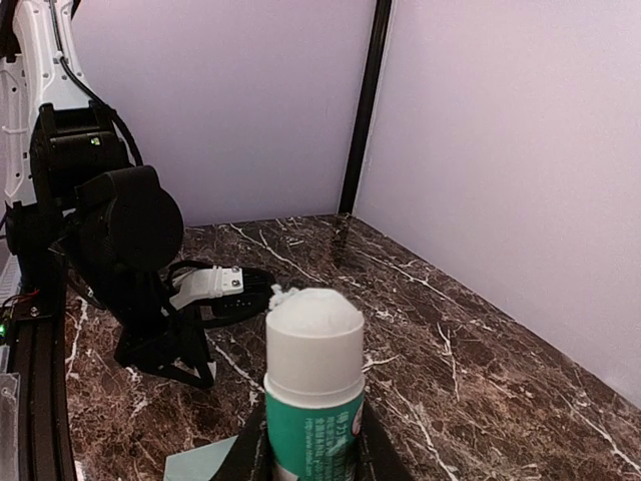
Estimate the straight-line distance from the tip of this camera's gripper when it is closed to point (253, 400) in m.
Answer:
0.29

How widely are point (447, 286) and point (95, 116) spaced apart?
647 mm

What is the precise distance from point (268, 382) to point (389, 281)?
0.59 meters

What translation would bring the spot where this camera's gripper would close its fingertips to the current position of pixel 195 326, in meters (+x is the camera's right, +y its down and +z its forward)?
(-0.103, 0.023, 0.196)

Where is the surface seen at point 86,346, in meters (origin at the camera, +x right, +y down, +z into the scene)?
(-0.280, 0.130, 0.352)

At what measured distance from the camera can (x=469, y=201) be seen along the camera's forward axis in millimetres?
677

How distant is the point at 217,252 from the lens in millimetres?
633

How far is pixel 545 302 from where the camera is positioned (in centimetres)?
54.4

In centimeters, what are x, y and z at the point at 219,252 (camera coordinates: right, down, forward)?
(-17.3, 2.0, 63.5)

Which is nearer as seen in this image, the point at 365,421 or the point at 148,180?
the point at 365,421

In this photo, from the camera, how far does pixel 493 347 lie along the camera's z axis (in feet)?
1.59

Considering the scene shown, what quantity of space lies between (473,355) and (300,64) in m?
0.71

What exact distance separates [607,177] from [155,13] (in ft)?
2.86

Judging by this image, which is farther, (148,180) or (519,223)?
(519,223)

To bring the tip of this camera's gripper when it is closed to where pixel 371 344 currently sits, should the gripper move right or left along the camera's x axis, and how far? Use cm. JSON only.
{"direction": "right", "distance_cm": 8.4}

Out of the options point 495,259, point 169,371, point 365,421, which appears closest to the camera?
point 365,421

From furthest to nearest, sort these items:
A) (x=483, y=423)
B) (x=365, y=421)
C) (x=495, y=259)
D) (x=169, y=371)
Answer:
(x=495, y=259) → (x=483, y=423) → (x=169, y=371) → (x=365, y=421)

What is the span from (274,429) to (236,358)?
351 mm

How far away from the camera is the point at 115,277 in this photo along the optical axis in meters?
0.23

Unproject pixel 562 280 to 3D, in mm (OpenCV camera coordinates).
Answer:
(462, 71, 513)

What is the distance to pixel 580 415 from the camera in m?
0.35

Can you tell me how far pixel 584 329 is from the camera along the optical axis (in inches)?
18.67

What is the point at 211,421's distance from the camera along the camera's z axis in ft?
1.01

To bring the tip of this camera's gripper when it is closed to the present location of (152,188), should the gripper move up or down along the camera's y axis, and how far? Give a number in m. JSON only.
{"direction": "up", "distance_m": 0.086}

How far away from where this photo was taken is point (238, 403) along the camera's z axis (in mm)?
335

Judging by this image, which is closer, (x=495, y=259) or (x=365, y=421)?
(x=365, y=421)

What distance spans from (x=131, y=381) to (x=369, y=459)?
1.165ft
